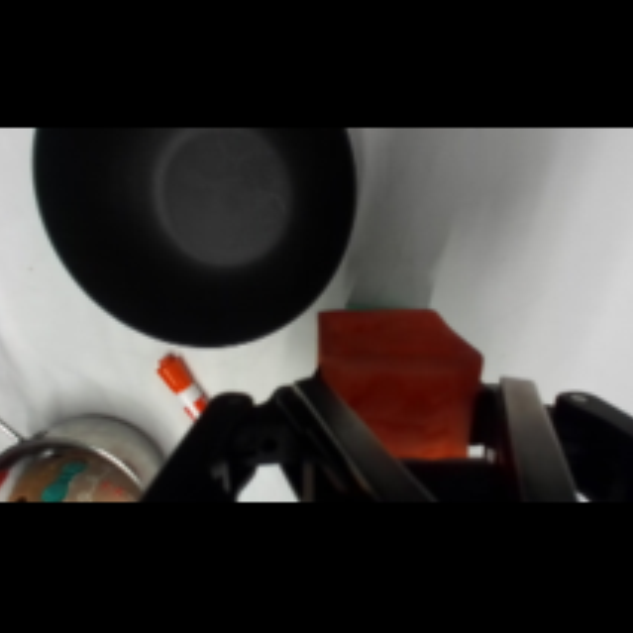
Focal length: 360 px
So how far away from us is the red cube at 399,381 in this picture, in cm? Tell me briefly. The camera sees the red cube at 399,381 at a depth of 11.7cm.
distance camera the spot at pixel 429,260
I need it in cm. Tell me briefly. The range from the camera to the spot at pixel 429,260 is 25.8cm.
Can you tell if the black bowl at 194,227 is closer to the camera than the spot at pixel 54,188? No.
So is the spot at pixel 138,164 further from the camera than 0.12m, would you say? Yes.
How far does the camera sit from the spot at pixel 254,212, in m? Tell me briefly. From the lens, the spot at pixel 254,212 is about 0.251m away.
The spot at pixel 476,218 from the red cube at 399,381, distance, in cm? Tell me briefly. The spot at pixel 476,218 and the red cube at 399,381 sit about 18.1cm from each other.
